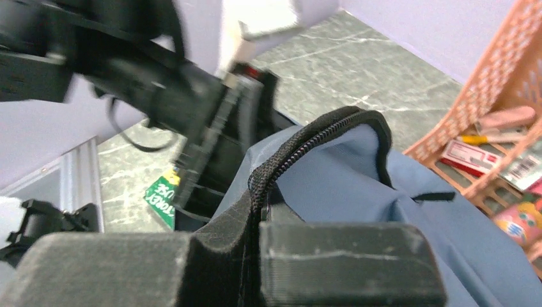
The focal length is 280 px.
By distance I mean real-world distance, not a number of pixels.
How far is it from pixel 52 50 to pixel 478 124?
20.62 inches

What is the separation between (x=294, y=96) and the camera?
58.6 centimetres

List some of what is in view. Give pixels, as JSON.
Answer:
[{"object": "backpack", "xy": [357, 186]}]

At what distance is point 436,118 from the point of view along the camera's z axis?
47.7cm

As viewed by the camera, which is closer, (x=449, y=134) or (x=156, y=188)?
(x=449, y=134)

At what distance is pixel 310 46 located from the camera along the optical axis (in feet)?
2.19

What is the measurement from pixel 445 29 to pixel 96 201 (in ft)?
2.42

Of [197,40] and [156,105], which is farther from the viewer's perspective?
[197,40]

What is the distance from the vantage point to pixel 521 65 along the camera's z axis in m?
0.37

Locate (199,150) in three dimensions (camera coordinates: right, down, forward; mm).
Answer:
(-51, -1, 182)

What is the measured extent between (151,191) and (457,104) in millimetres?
494

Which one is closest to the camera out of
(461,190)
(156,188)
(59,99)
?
(59,99)

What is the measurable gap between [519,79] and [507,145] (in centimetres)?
9.7

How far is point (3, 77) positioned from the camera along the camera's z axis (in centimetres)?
17.8

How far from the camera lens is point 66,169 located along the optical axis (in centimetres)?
62.8

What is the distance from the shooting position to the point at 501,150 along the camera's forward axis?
412 mm

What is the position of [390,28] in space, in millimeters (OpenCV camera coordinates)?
(252, -271, 604)

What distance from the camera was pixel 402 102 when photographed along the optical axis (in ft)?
1.68
